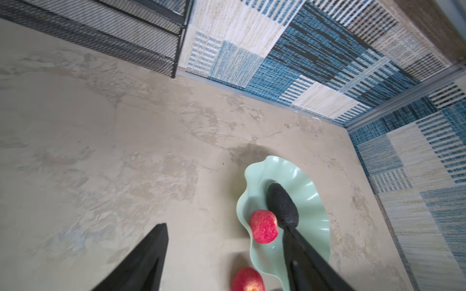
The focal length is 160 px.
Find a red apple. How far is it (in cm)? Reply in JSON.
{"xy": [262, 221], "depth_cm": 30.3}
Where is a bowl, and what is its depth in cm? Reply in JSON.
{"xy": [275, 170], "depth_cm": 38.3}
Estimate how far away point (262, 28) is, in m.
0.395
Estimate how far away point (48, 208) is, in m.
0.228
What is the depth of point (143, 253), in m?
0.071
